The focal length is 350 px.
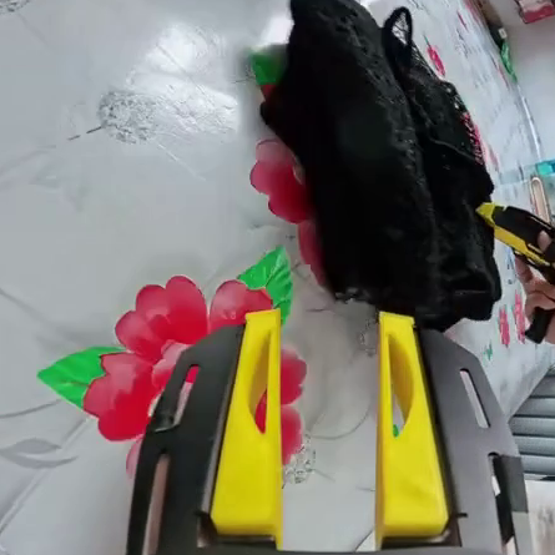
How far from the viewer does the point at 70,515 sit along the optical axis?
0.119m

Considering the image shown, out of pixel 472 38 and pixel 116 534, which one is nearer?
pixel 116 534

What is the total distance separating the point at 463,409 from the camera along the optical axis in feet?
0.247

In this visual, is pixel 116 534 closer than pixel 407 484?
No

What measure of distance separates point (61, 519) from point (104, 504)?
0.021 metres

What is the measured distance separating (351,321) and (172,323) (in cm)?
13.7

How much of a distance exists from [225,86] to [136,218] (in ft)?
0.374

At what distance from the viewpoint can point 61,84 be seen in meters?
0.153

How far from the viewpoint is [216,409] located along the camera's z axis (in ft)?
0.273

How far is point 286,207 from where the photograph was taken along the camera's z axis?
23.7 centimetres

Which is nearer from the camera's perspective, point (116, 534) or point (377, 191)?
point (116, 534)

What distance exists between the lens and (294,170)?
247mm

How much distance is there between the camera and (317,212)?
24.5 centimetres

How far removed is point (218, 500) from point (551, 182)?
6.593ft

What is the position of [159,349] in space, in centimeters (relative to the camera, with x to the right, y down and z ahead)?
(-5.9, 3.4, 16.7)

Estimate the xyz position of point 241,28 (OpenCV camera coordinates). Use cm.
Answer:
(-3.5, -19.3, 23.9)

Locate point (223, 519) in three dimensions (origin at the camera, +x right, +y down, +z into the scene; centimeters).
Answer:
(-1.2, 4.7, 5.9)

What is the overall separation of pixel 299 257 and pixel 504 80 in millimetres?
1734

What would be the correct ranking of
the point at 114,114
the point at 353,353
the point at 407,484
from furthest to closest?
1. the point at 353,353
2. the point at 114,114
3. the point at 407,484

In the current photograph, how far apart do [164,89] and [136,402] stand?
0.171 metres

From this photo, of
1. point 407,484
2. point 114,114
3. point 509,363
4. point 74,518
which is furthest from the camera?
point 509,363

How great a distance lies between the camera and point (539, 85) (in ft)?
4.687

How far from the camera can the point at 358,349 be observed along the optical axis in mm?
259
